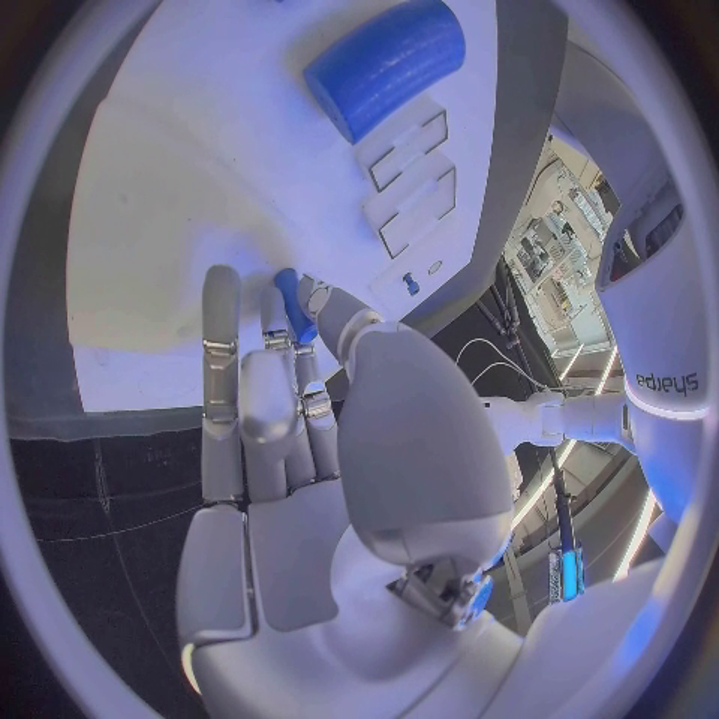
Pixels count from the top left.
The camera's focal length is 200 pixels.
**Say the depth of the surface at (x=195, y=259). Tell me briefly.**
Close to 88 mm.

**The surface at (x=192, y=243) is it farther from camera than the surface at (x=466, y=153)?**
Nope.

**Quick one: depth of the surface at (x=457, y=222)? Tell me briefly.**
Roughly 190 mm from the viewpoint.

**Can you see whether the surface at (x=291, y=149) or the surface at (x=525, y=469) is farther from the camera? Answer in a sentence.**
That's the surface at (x=525, y=469).

**How far away does the surface at (x=189, y=283) sit from the point where this was shot? Tell me briefly.**
96 mm, roughly.

**What is the true 3D distance from the surface at (x=457, y=222) to the surface at (x=192, y=243)? Answer in a sentence.**
They're about 243 mm apart.

